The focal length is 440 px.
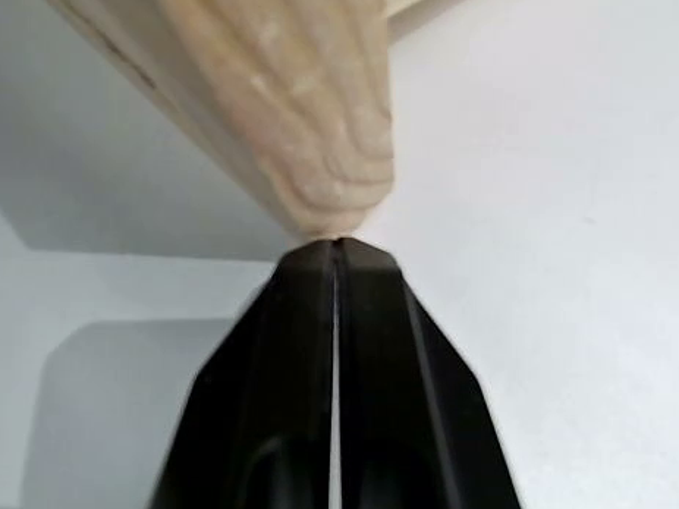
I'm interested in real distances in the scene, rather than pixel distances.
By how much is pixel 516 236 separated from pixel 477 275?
0.014 metres

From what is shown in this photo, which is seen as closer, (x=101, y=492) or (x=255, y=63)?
(x=255, y=63)

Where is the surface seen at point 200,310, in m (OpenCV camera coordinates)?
(-0.031, 0.012, 0.099)

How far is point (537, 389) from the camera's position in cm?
9.3

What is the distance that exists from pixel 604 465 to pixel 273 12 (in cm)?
9.8

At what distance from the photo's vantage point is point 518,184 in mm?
111

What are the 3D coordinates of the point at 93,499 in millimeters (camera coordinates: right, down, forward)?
(-47, 47, 86)

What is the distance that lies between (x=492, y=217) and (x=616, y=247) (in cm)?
2.8

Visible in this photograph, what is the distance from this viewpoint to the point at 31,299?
0.102 m

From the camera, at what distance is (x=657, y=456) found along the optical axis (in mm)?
88

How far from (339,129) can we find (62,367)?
0.256 feet

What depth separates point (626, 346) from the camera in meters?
0.096

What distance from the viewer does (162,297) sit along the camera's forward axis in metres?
0.100

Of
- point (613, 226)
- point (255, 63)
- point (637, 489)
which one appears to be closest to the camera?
point (255, 63)

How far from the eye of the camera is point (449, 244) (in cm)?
10.5

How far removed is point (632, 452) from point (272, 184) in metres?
0.085

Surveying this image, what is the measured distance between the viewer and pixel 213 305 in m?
0.099

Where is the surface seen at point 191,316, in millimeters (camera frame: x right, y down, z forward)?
(-33, 14, 98)

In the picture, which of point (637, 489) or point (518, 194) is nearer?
point (637, 489)

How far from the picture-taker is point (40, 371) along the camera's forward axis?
0.313ft

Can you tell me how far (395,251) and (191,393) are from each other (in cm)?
5.6

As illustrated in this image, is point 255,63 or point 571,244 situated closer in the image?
point 255,63

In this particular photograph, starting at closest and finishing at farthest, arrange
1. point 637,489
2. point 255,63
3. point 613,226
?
point 255,63, point 637,489, point 613,226
